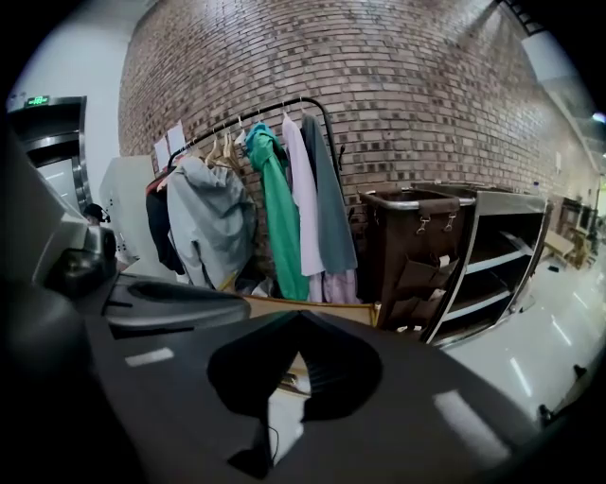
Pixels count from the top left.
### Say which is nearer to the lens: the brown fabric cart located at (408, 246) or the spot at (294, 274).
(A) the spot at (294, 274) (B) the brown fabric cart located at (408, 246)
B

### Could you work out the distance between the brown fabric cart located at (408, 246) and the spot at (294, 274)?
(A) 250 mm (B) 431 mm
B

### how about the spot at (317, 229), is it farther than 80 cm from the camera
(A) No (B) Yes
A

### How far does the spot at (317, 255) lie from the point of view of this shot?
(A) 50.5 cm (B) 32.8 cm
A

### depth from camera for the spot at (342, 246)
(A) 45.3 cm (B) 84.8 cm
A

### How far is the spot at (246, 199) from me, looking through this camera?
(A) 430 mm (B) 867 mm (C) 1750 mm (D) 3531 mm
B

